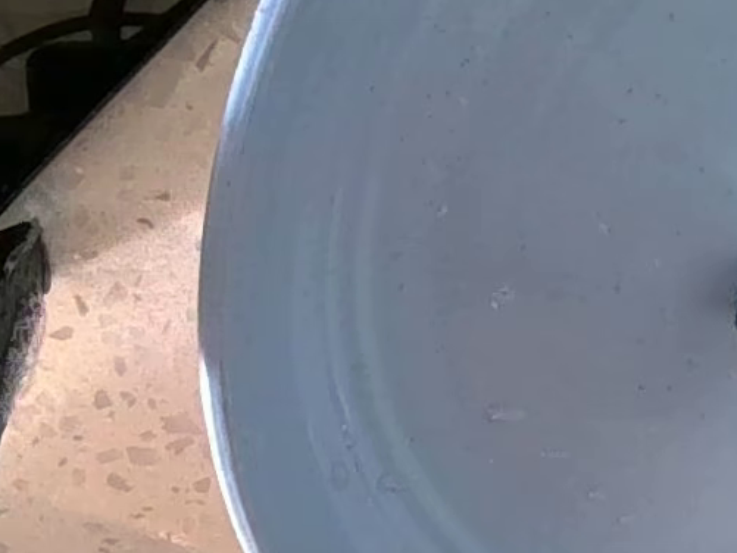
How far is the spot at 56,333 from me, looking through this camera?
13.1 cm
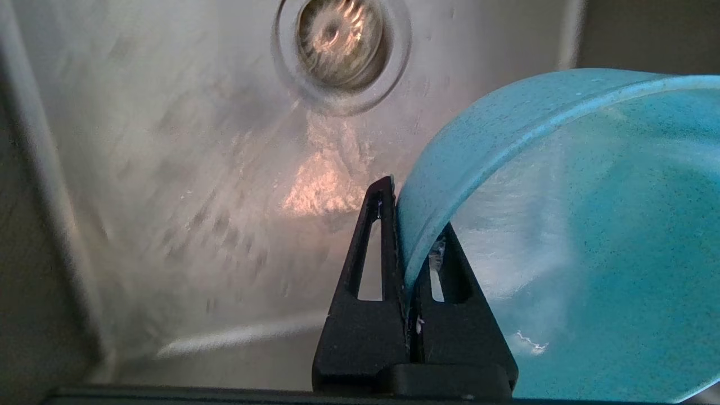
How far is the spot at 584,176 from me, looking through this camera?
16.1 cm
